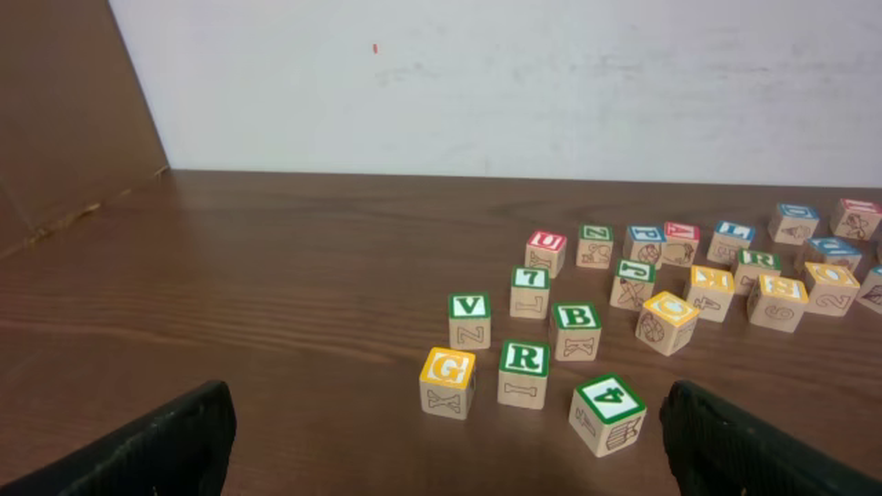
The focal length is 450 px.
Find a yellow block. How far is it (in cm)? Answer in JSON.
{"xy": [448, 367], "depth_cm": 28.4}
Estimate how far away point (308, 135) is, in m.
0.638
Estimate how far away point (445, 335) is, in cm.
35.3
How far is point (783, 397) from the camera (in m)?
0.291
